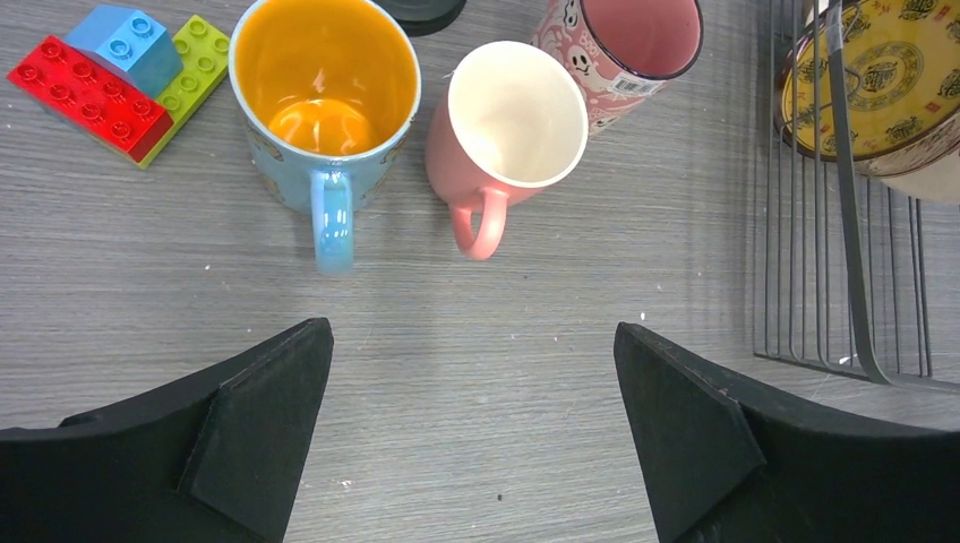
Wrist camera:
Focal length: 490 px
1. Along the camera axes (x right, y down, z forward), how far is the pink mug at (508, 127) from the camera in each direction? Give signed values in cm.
(2.0, -9.9, 33.3)
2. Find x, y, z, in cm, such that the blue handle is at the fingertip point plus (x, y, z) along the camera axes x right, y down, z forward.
(-6.5, -5.6, 7.6)
